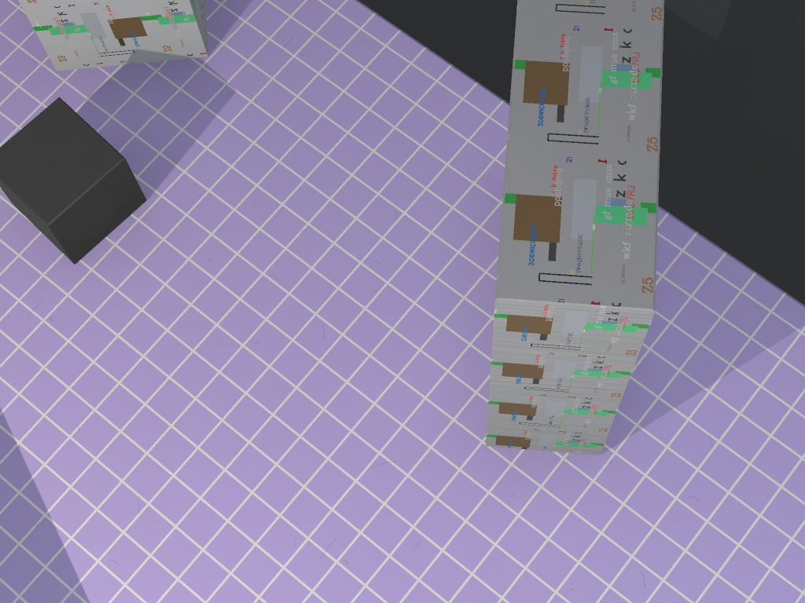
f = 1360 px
Query: What's the depth of the block near <68, 180> in this frame in centimeters? Roughly is fine. Spell it out.
Result: seventy centimetres
Query: What's the depth of the box near <576, 221> in this frame in centimeters? Roughly is fine. Spell it out.
Result: fifty-one centimetres
Query: What's the depth of the spot at pixel <369, 532> in this frame in centimeters? Roughly is fine. Spell it out.
Result: sixty-eight centimetres
Query: What's the depth of the spot at pixel <130, 134> in this frame in centimeters? Roughly is fine. Spell it out.
Result: seventy-six centimetres
Query: What's the depth of the spot at pixel <486, 252> in this frame in centimeters? Roughly is fine. Spell it out.
Result: seventy-three centimetres
Query: What's the depth of the spot at pixel <624, 511> in this frame in centimeters? Roughly is fine. Spell it out.
Result: sixty-eight centimetres
Query: Which is further off, the spot at pixel <116, 170> or the spot at pixel <599, 379>?
Result: the spot at pixel <116, 170>
